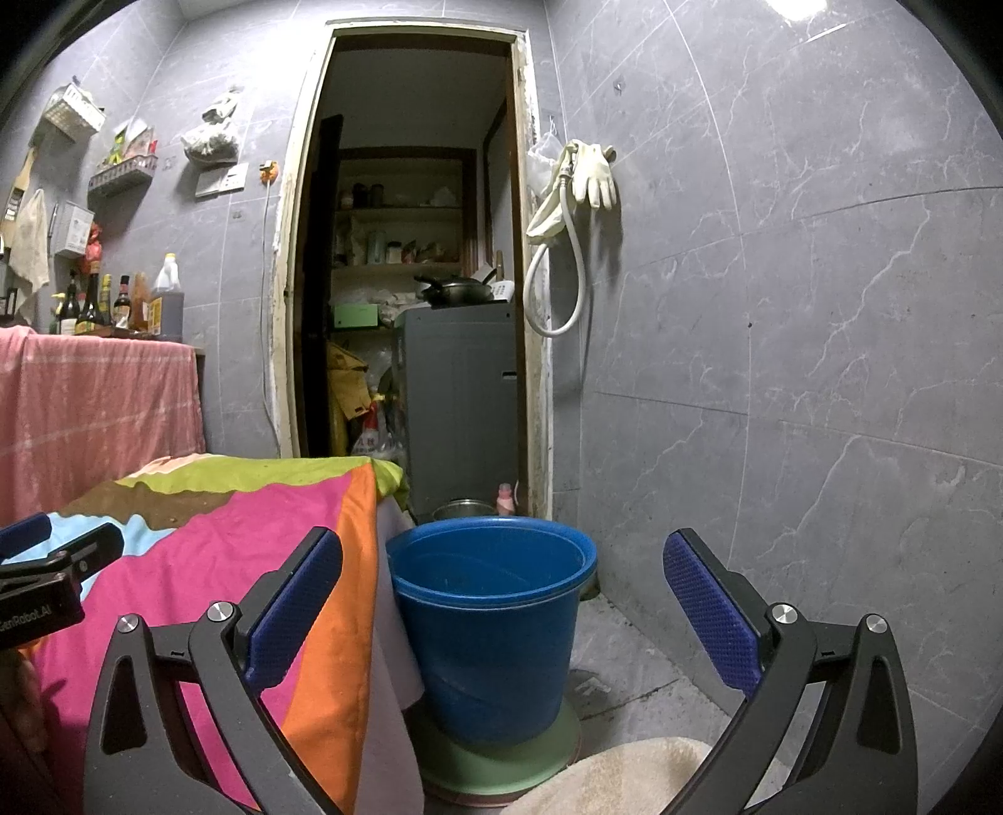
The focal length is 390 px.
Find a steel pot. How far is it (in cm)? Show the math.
Position in the image: (454, 289)
Opposite edges: (422, 290), (491, 290)
Apparent size = 491 - 422 = 69 px
Actual size: about 29.7 cm
Distance = focal length * actual size / apparent size = 390 * 29.7 / 69 = 167.9 cm
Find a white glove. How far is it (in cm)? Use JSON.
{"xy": [593, 177], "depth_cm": 74.9}
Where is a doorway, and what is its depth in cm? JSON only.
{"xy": [409, 162], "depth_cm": 202.7}
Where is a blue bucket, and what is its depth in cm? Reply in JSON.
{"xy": [496, 689], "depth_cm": 36.2}
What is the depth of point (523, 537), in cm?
55.6
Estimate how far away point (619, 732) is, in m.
0.510
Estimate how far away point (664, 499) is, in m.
0.737
